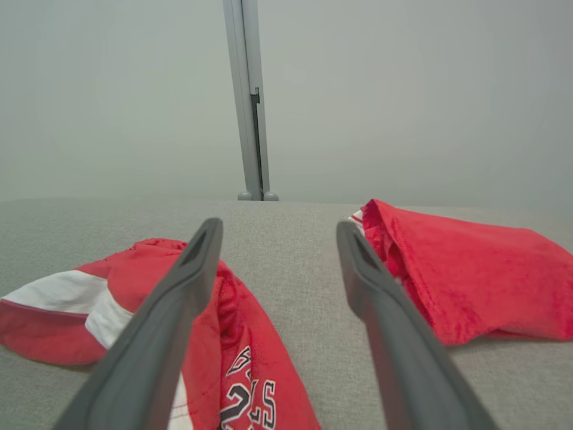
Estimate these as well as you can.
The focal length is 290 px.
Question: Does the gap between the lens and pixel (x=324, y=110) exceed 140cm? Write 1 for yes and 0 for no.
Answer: 0

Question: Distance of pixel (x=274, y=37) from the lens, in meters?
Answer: 0.598m.

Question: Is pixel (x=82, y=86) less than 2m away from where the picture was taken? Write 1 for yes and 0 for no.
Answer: 1

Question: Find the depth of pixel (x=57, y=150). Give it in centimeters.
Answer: Pixel (x=57, y=150) sits about 82.4cm away.

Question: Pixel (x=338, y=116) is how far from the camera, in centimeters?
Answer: About 66.1cm from the camera.

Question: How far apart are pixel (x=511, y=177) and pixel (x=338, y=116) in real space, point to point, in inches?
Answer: The distance is about 16.5in.

